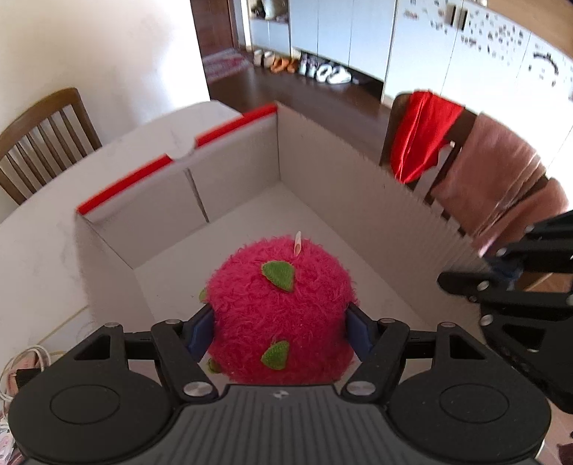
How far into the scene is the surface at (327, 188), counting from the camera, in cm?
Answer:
Approximately 25.5 cm.
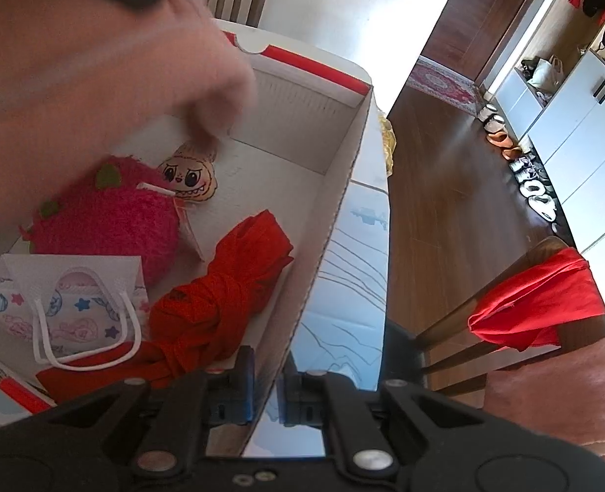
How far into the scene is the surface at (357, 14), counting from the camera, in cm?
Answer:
Approximately 103.2 cm.
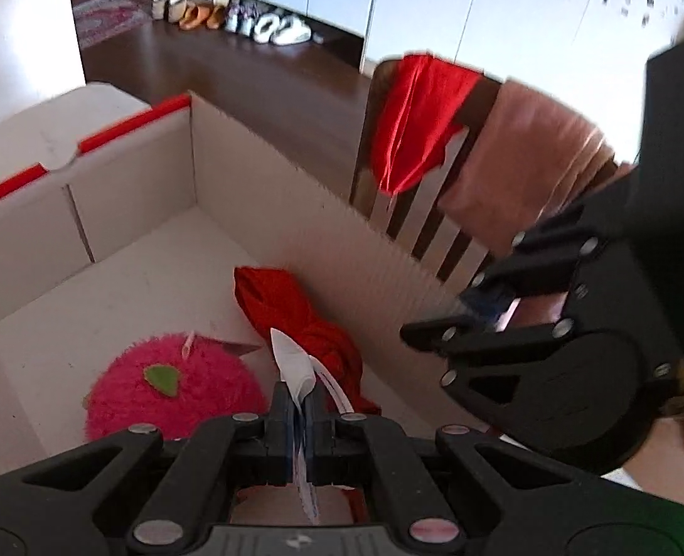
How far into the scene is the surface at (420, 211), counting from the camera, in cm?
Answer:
Approximately 72.3 cm.
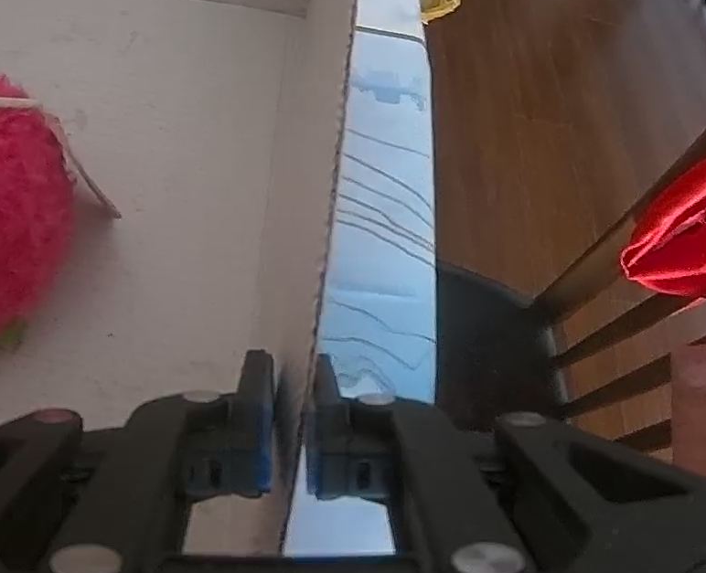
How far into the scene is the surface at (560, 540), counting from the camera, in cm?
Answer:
Approximately 7.0 cm.
